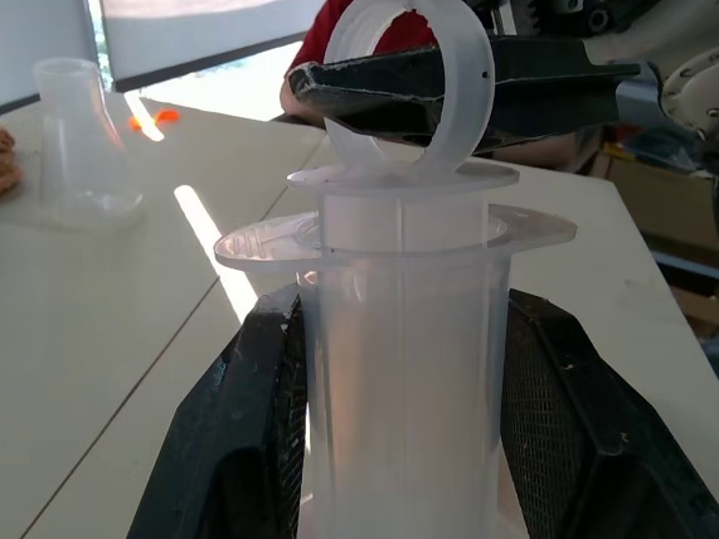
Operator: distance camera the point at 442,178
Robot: 7.8 cm
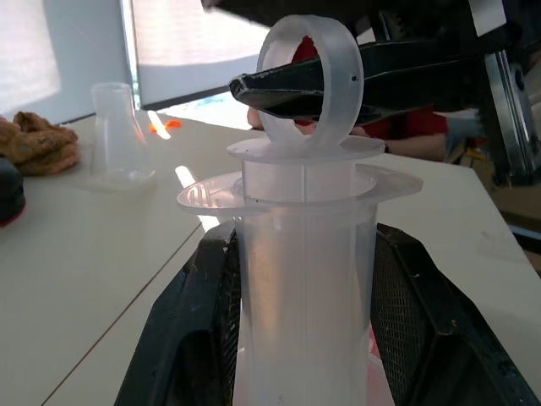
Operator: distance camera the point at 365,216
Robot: 8.0 cm
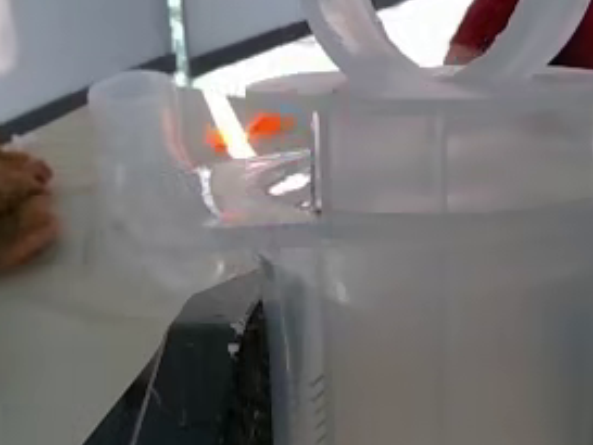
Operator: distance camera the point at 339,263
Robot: 8.3 cm
